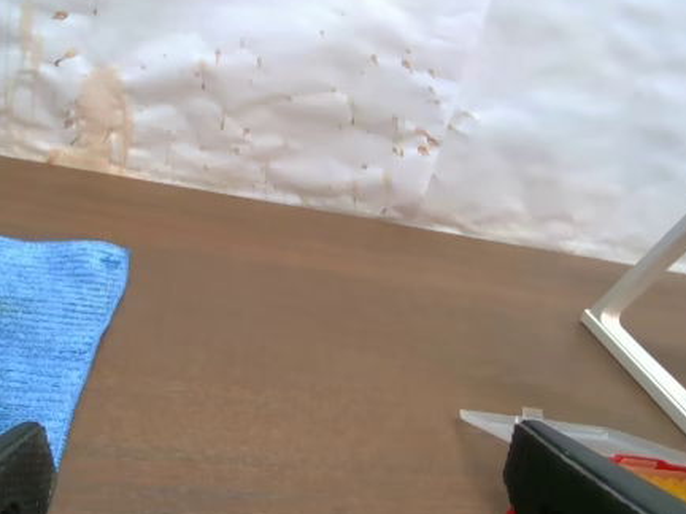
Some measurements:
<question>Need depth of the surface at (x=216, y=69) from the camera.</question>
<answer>21.6 inches</answer>
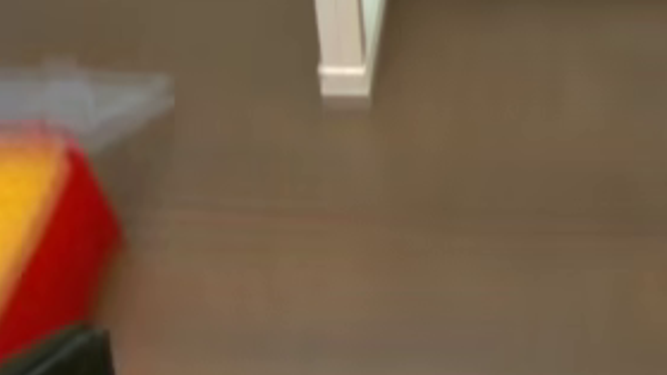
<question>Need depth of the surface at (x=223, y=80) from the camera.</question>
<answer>16.7 inches</answer>
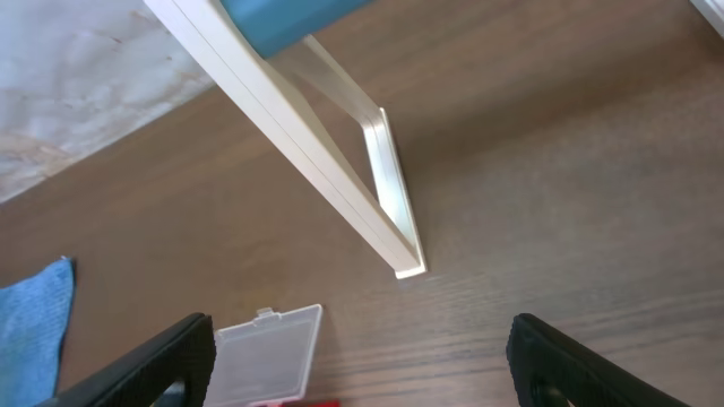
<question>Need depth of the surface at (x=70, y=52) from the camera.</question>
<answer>17.6 inches</answer>
